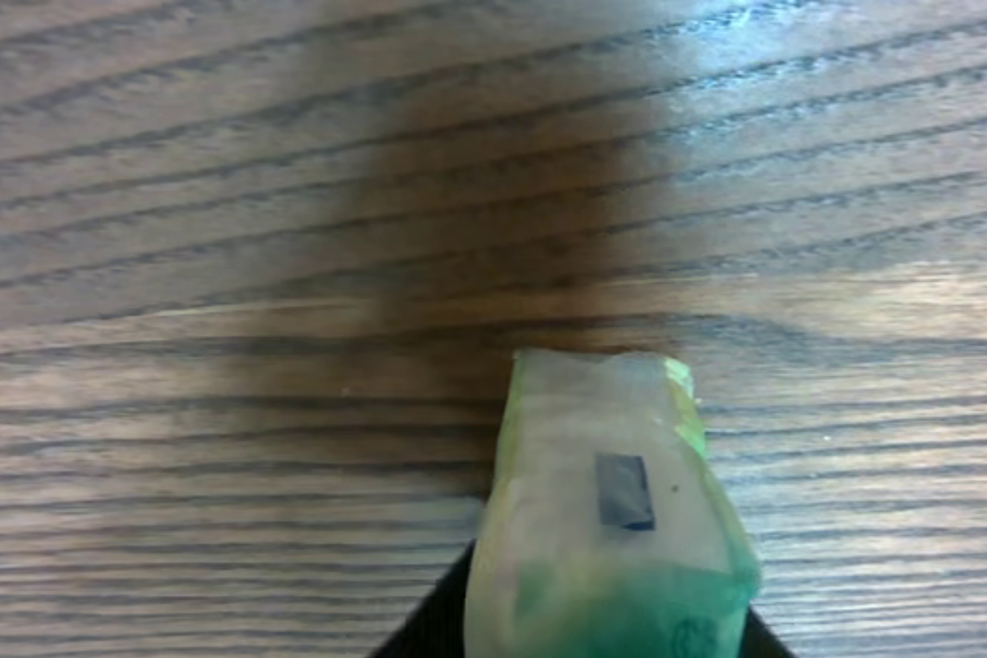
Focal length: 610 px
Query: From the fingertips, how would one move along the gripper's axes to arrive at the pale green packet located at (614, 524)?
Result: right 0.4 centimetres / up 2.9 centimetres / back 2.4 centimetres
